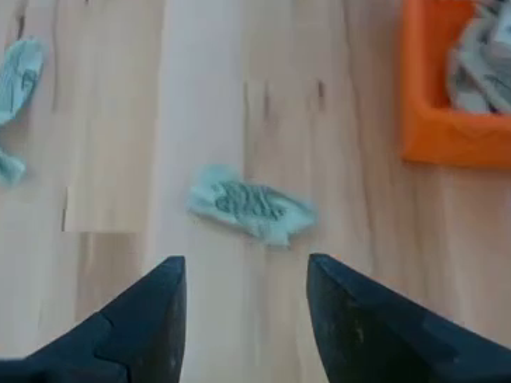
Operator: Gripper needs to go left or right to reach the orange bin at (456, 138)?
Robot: right
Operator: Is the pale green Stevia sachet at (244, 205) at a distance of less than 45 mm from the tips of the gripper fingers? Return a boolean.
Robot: false
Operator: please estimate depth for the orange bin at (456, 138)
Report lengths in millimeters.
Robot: 167 mm
